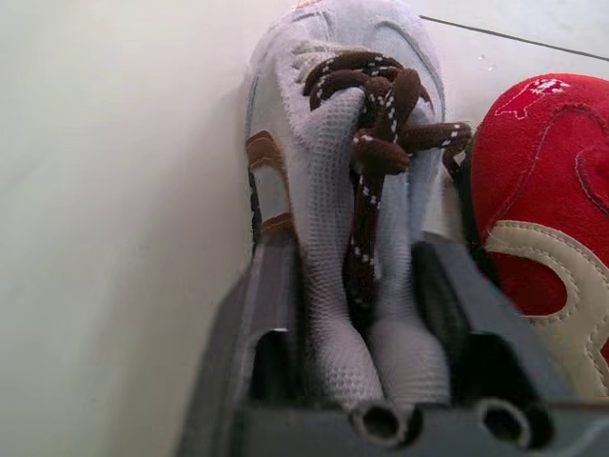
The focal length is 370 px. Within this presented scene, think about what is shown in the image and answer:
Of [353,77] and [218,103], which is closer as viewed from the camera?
[353,77]

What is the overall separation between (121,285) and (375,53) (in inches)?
3.80

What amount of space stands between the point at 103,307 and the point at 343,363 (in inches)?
3.18

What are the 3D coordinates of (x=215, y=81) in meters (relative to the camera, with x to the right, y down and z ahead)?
(-0.039, -0.062, 0.161)

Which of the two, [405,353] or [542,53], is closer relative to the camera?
[405,353]

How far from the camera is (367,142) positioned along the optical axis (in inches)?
2.57

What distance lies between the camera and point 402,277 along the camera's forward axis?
0.08 metres

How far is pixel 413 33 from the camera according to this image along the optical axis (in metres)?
0.12

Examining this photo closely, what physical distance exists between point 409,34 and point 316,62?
42 mm

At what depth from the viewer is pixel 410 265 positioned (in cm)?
7.7

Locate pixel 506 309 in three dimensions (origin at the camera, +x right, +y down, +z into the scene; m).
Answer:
(0.034, 0.014, 0.063)

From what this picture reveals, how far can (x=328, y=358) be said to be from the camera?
0.215 feet

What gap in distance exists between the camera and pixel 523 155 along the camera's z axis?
0.12m

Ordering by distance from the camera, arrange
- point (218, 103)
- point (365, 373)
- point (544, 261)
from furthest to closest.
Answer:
point (218, 103)
point (544, 261)
point (365, 373)

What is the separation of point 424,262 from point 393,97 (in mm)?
32

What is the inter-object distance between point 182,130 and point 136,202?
0.04 m

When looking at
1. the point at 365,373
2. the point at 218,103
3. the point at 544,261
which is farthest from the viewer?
the point at 218,103

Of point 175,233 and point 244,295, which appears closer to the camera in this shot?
point 244,295

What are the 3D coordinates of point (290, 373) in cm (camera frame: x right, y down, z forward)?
(-0.2, 2.5, 6.1)

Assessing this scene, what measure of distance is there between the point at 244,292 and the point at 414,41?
0.313 feet

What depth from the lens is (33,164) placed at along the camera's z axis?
13.1 centimetres

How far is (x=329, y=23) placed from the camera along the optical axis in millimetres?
111

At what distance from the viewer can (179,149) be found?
0.14m
